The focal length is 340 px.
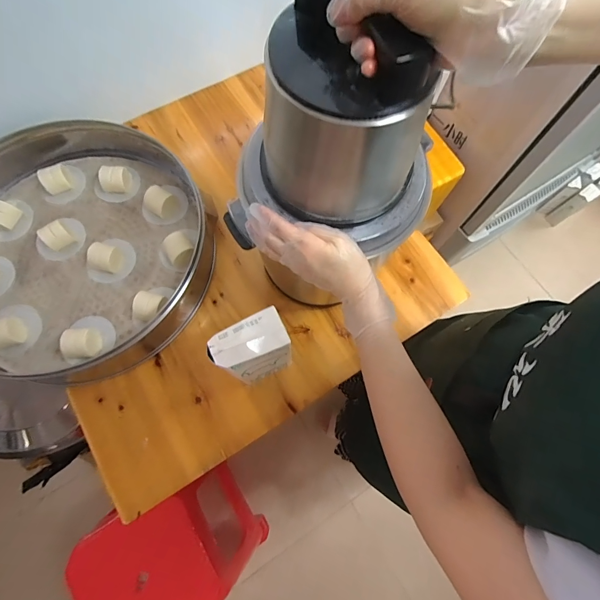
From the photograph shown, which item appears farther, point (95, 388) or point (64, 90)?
point (64, 90)

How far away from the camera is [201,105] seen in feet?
2.678

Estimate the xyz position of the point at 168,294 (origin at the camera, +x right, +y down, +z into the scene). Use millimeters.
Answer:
(-258, -10, 665)

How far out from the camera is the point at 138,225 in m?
0.707

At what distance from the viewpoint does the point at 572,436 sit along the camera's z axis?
19.8cm

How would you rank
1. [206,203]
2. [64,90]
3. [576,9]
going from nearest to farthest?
[576,9], [206,203], [64,90]

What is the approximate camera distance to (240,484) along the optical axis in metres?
1.161

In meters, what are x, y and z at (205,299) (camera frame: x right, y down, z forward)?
(-0.189, -0.001, 0.674)

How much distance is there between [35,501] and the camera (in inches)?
57.64

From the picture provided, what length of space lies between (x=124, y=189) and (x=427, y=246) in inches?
25.83

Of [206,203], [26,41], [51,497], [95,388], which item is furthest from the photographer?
[51,497]

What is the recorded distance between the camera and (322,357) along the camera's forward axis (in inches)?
25.62

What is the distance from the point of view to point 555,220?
61.40 inches

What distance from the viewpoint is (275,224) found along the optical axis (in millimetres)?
388

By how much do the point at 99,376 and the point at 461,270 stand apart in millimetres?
1470

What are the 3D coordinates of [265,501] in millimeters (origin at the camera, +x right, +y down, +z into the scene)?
(-120, 697, 1169)

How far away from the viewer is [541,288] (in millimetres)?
1472

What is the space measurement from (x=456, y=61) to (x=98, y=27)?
1378 mm

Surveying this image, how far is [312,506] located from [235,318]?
2.988 ft

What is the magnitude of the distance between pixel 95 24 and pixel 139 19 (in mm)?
145

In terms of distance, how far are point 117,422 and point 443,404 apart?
1.758ft

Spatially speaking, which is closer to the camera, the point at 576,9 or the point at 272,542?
the point at 576,9

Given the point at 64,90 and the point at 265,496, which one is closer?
the point at 265,496
